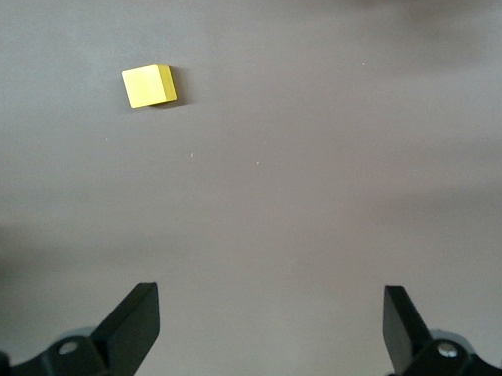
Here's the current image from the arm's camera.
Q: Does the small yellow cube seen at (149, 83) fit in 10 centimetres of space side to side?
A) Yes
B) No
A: A
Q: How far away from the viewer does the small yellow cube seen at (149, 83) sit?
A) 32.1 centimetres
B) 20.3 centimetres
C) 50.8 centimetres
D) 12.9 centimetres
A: C
